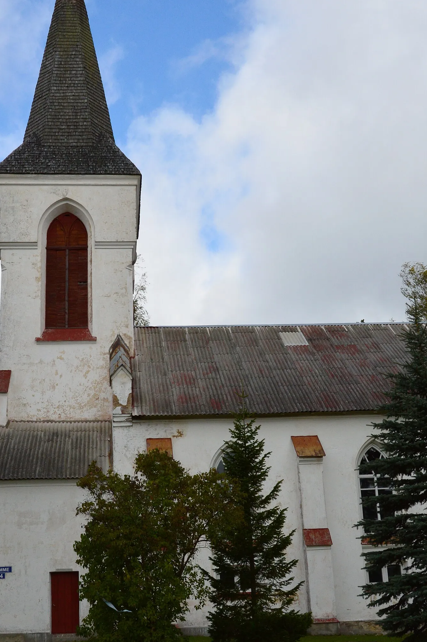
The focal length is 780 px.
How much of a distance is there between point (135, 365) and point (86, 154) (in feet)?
24.9

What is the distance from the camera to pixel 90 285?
25795 mm

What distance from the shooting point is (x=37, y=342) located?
2475cm

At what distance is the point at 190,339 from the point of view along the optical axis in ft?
88.8

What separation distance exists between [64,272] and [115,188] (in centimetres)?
337

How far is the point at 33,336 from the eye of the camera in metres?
24.8

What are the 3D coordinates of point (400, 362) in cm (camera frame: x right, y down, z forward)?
(634, 142, 2666)

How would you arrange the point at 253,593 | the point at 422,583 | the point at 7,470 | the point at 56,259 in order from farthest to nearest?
the point at 56,259 → the point at 7,470 → the point at 253,593 → the point at 422,583

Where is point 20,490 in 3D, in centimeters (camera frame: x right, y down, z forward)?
(-552, 485, 2213)

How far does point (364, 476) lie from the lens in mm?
23593

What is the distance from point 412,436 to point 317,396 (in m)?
10.1

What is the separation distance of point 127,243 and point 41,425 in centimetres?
663

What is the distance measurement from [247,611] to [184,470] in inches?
125

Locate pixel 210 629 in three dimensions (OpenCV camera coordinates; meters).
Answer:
(-0.06, 6.28, 15.91)

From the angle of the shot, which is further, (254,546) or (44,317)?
(44,317)

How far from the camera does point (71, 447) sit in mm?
23151

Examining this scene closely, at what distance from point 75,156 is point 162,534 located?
51.0 ft

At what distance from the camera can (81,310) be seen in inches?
1010

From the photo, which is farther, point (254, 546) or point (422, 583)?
point (254, 546)

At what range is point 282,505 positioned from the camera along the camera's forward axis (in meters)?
22.8

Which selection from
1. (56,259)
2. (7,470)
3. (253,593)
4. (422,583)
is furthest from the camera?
(56,259)

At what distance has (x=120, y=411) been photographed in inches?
902

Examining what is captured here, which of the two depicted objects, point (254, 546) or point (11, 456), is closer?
point (254, 546)
